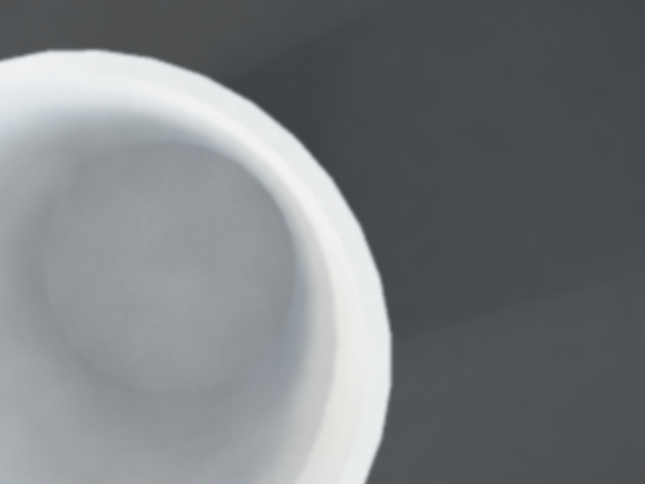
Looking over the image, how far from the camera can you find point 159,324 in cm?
25.0

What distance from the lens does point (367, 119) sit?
0.816ft

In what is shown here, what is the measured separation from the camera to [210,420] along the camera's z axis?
0.767ft

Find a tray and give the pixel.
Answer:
[492,132]

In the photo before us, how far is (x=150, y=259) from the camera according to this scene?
24.9 cm

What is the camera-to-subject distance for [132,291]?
0.250m

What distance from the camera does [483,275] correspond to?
25.2 centimetres

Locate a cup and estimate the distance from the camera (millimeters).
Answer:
[94,346], 251 millimeters

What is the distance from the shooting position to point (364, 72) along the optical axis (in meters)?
0.248
